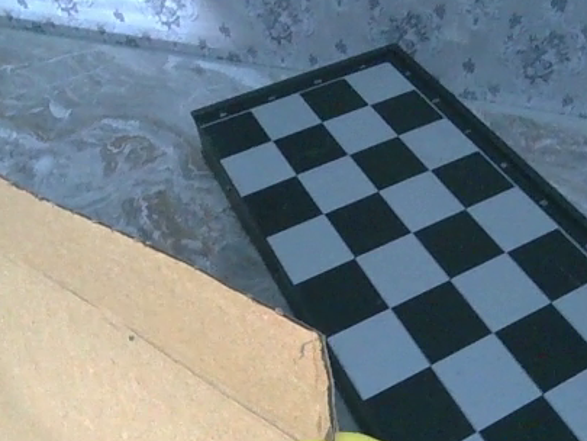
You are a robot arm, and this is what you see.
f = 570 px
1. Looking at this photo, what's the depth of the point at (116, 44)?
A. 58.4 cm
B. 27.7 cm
A.
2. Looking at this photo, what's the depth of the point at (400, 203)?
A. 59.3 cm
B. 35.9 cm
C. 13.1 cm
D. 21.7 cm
B.
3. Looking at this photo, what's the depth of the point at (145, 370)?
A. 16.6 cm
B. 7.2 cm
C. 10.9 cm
A.
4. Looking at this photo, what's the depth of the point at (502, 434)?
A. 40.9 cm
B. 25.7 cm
B.
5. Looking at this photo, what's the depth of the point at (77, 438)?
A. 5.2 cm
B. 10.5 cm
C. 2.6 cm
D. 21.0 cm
D.
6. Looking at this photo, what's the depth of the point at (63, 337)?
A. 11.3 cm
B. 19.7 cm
B.
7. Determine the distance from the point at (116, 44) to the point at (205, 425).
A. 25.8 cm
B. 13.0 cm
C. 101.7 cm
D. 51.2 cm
D.
